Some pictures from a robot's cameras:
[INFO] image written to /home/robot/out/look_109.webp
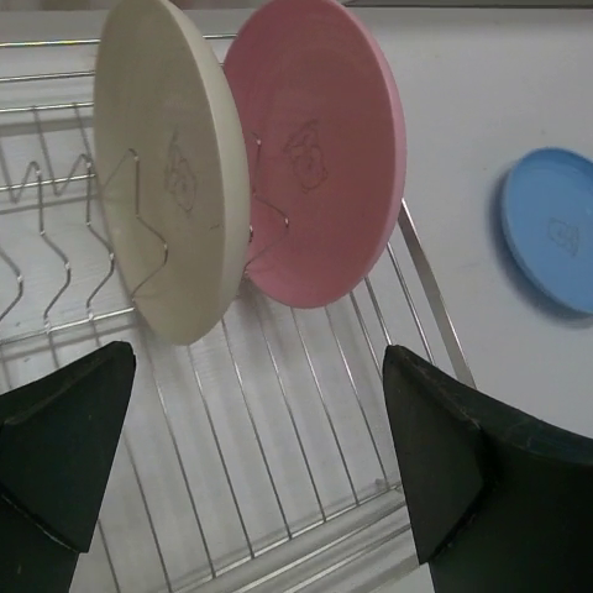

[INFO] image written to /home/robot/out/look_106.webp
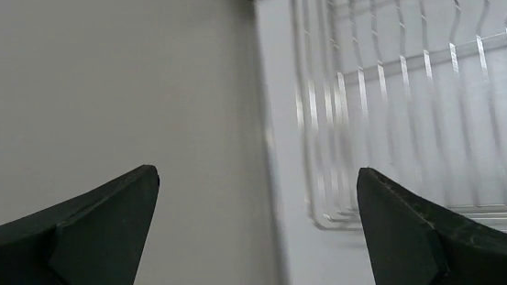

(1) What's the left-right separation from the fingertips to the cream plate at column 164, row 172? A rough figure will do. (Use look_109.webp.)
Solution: 0.06 meters to the left.
